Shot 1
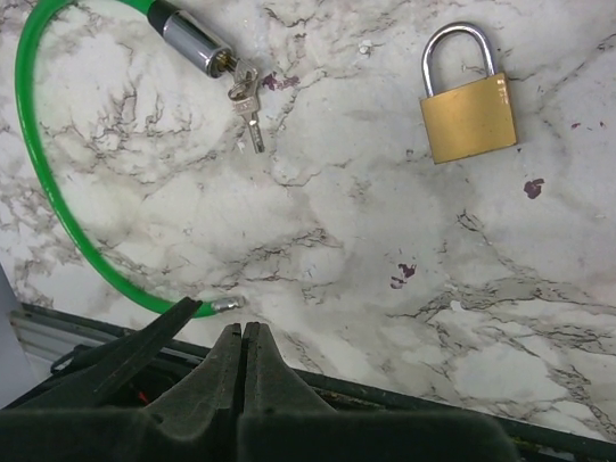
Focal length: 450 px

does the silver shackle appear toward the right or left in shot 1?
right
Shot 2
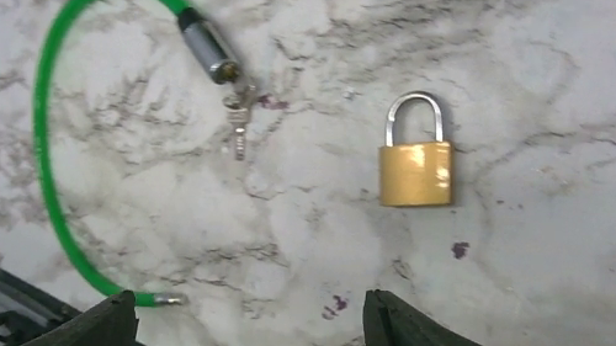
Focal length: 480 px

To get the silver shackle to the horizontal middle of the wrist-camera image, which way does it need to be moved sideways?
left
